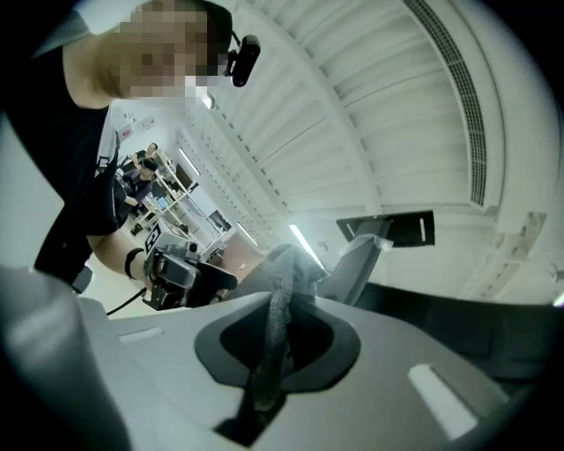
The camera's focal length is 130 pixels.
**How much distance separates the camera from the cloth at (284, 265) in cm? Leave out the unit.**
9.7

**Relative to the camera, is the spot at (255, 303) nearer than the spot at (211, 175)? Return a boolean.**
True

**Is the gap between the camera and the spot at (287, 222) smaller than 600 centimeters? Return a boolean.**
True

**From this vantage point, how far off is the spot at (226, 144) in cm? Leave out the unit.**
250.8

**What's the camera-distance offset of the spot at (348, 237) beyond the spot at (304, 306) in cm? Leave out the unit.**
32.7

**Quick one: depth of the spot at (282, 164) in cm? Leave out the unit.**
194.0

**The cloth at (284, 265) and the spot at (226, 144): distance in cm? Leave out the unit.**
325.1

